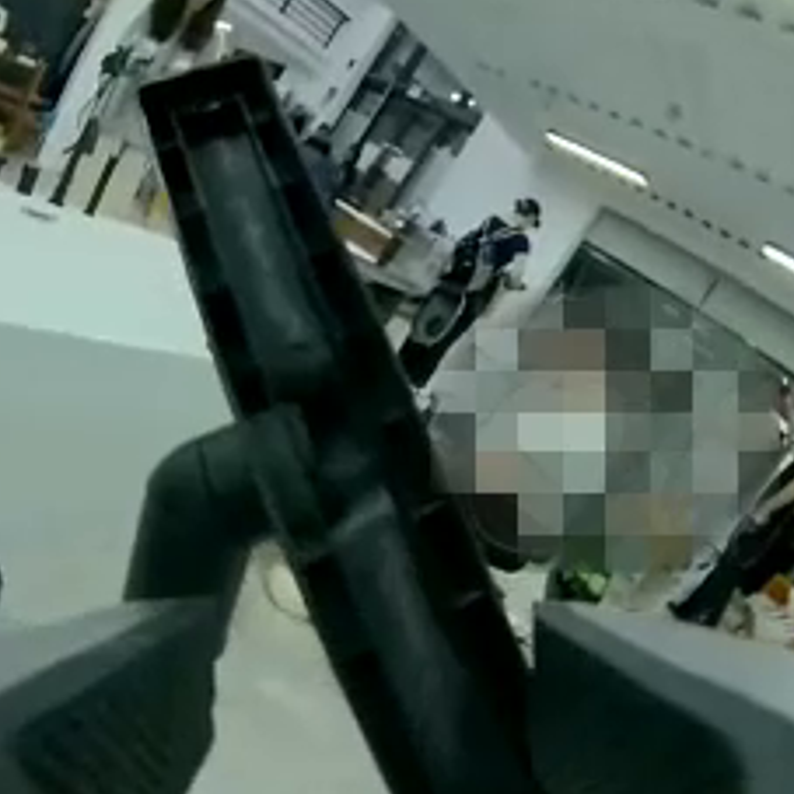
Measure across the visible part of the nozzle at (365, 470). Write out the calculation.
True size ~ 4.7 cm
Edge pixels: (268, 513), (428, 443)
Apparent size = sqrt((428 - 268)**2 + (513 - 443)**2) = 175 px
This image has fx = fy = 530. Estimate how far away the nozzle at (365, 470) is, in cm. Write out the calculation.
Depth = focal length * true size / apparent size = 530 * 4.7 / 175 = 14.2 cm
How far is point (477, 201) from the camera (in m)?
5.108
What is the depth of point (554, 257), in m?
5.002
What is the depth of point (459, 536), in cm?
13.4
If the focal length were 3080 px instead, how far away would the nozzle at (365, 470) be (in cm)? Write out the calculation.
Depth = focal length * true size / apparent size = 3080 * 4.7 / 175 = 82.7 cm
